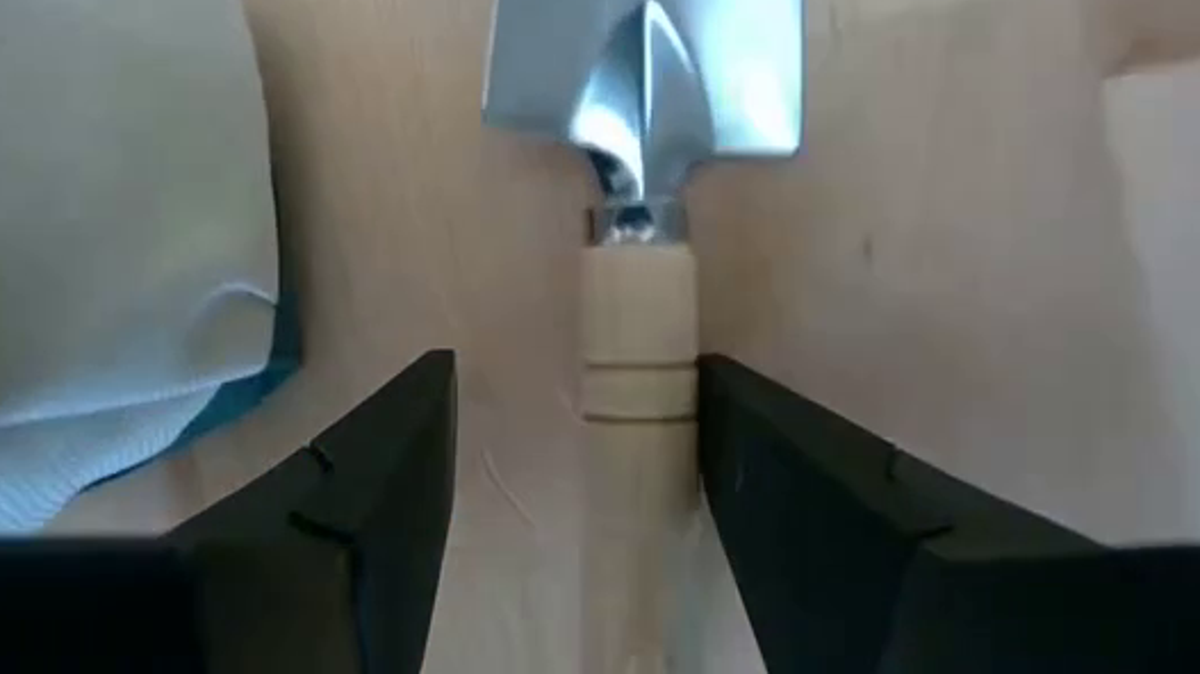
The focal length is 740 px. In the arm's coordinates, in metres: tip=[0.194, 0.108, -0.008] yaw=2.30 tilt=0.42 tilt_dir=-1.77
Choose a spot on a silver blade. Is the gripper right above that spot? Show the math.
Silver blade: pixel (645, 1)
Spot straight below the gripper: (584, 384)
Error right in the picture ≈ 0.008 m
Error up in the picture ≈ 0.054 m
Picture right, in the arm's axes = (cos(yaw), sin(yaw)) = (cos(2.30), sin(2.30)) = (-0.666, 0.746)
Picture up, in the arm's axes = (-sin(yaw), cos(yaw)) = (-0.746, -0.666)
Move = error right * picture right + error up * picture up = 0.008 * (-0.666, 0.746) + 0.054 * (-0.746, -0.666) = (-0.046, -0.030) m
New position = tip + move = (0.194, 0.108) + (-0.046, -0.030) = (0.148, 0.078) m
Length of the move = sqrt((-0.046)^2 + (-0.030)^2) = 0.055 m
Lined up (within 0.02 m)? 0.055 >= 0.02, so no
